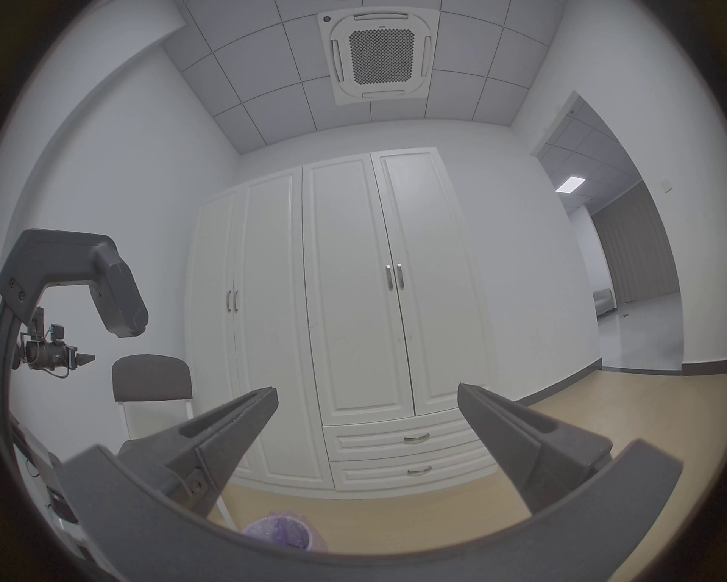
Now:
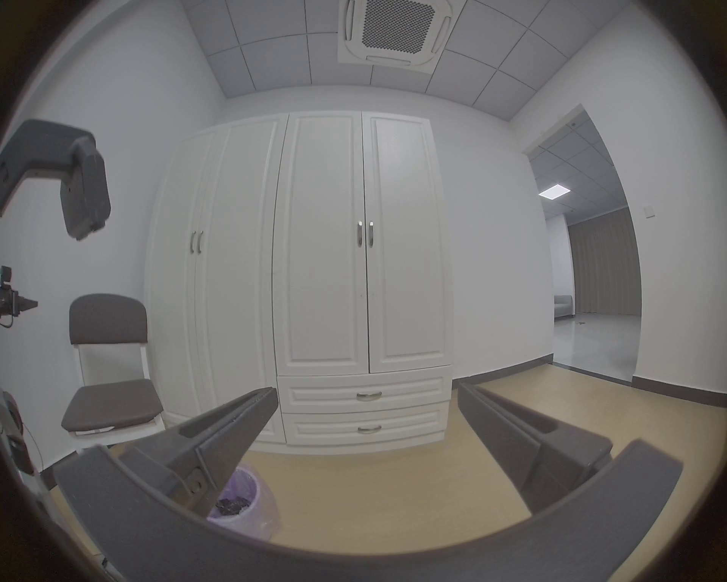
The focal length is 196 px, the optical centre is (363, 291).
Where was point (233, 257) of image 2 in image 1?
[268, 313]
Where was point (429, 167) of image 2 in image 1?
[446, 197]
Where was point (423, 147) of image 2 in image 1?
[436, 178]
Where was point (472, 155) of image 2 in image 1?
[483, 170]
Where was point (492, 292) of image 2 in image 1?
[530, 307]
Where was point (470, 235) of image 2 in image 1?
[498, 253]
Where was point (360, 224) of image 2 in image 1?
[388, 267]
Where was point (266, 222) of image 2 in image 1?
[296, 278]
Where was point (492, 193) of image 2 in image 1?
[511, 205]
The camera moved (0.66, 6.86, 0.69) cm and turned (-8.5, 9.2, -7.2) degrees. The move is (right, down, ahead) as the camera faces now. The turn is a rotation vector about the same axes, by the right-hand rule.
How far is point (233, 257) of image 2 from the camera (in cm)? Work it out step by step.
In image 1: (268, 313)
Lens distortion: too large to triangulate
Estimated depth ~ 76.4 cm
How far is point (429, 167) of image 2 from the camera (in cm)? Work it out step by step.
In image 1: (446, 197)
Lens distortion: too large to triangulate
Estimated depth ~ 87.6 cm
